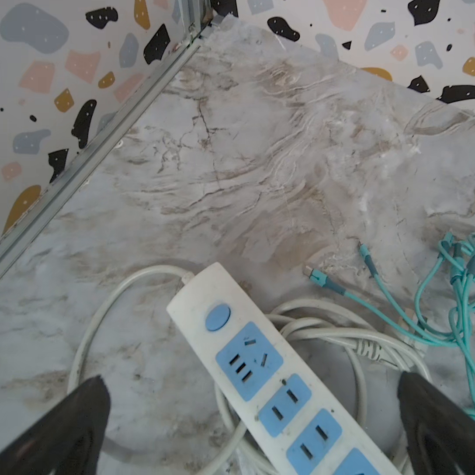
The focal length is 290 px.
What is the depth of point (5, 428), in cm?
20.6
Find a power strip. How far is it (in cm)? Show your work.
Position in the image: (310, 438)
Edges: (243, 421), (307, 366)
Size in the image = sqrt((307 - 243)**2 + (421 - 366)**2) = 84 px
Actual size ~ 5.0 cm
Distance = focal length * actual size / size in the image = 290 * 5.0 / 84 = 17.3 cm
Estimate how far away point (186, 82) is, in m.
0.358
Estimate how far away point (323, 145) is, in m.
0.333
